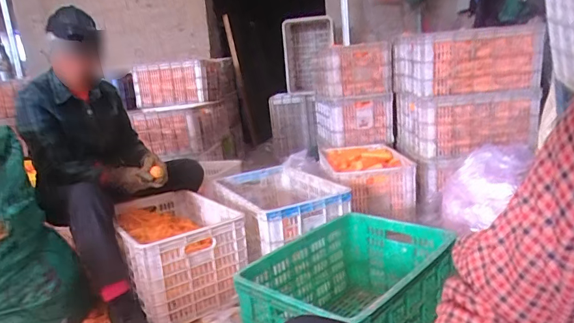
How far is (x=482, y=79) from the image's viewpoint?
1.697m

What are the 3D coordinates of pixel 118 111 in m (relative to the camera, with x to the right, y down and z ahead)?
(-0.682, -0.204, 1.683)

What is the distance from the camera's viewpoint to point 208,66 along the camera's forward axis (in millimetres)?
2776

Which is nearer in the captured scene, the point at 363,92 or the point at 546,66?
the point at 546,66

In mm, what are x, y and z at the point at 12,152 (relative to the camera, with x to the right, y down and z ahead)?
(-798, -27, 1213)

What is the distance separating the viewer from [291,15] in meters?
2.829

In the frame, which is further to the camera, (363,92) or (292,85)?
(292,85)

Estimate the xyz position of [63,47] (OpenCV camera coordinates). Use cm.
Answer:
(-81.8, -41.6, 152.6)

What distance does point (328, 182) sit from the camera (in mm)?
1529

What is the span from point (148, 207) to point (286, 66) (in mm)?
1470

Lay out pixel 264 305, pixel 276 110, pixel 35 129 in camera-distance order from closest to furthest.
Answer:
pixel 264 305
pixel 35 129
pixel 276 110

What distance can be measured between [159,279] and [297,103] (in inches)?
76.58

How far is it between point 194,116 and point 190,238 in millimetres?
1393

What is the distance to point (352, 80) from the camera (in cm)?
206.7

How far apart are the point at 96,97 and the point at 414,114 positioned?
4.323 feet

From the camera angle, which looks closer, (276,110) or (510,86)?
(510,86)

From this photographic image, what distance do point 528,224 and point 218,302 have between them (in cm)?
111.4

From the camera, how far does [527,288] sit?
12.10 inches

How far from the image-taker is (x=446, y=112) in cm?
173.3

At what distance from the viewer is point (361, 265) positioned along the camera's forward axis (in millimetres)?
1296

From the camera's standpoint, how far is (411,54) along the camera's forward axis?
1840mm

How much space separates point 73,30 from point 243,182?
2.756 feet

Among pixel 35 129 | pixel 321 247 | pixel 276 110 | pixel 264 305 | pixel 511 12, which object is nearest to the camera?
pixel 264 305
